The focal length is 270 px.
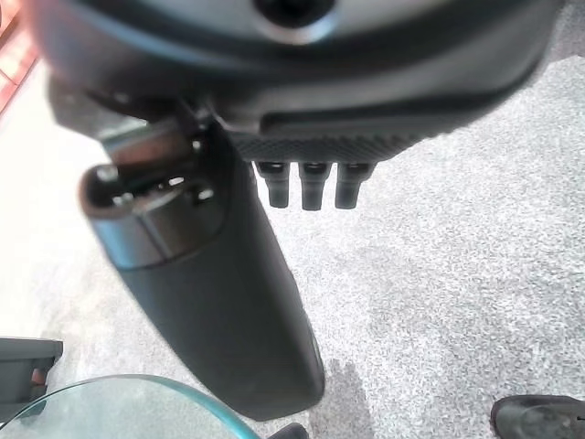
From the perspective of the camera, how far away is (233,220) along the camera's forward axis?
61mm

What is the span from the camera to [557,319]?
0.363 m

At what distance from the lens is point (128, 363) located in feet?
2.408

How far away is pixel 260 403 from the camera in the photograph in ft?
0.292

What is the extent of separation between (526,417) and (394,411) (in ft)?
0.548

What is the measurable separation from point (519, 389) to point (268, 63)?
1.643 feet

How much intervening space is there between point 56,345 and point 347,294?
0.976 meters

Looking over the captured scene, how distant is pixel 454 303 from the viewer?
426 mm

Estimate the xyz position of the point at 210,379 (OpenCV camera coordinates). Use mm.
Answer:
(-24, 44, 79)

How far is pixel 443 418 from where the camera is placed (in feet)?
1.296

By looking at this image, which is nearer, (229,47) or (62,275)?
(229,47)

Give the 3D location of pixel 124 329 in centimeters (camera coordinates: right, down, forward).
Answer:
(-47.9, 29.2, 78.9)

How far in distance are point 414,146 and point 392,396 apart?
1.462 feet

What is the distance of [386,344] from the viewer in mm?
461

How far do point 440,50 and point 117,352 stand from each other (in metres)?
0.965

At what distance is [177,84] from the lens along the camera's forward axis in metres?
0.049

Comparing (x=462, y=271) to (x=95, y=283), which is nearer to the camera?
(x=462, y=271)

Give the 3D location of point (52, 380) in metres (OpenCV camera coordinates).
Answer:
(-0.762, 0.485, 0.866)

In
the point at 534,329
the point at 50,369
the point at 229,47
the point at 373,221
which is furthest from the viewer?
the point at 50,369

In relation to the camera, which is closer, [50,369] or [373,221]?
[373,221]

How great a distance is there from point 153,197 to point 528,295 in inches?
19.61

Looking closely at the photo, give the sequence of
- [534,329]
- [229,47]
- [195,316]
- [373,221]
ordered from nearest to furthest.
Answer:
[229,47] < [195,316] < [534,329] < [373,221]

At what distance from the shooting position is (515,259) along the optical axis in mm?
405
